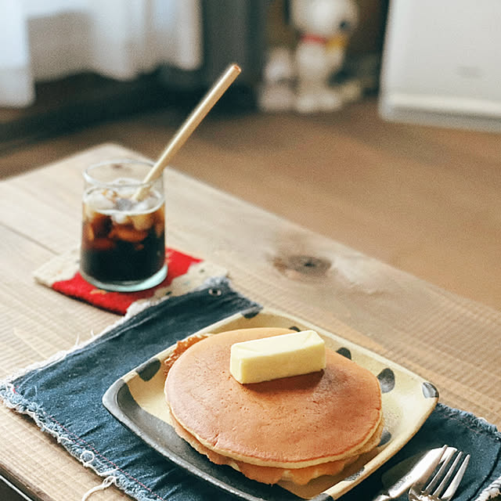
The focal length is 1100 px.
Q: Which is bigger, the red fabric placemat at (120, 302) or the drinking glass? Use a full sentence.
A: In actual size, the bigger of the red fabric placemat at (120, 302) and the drinking glass is the red fabric placemat.
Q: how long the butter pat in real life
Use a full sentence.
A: The overall length of the butter pat works out to 2.6 inches.
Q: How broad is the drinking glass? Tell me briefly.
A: Measured across, the drinking glass comes to 2.7 inches.
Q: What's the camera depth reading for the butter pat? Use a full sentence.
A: The butter pat lies at roughly 29.1 inches from the camera.
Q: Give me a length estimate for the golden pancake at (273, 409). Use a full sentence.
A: Judging from the image, the golden pancake at (273, 409) is about 5.7 inches long.
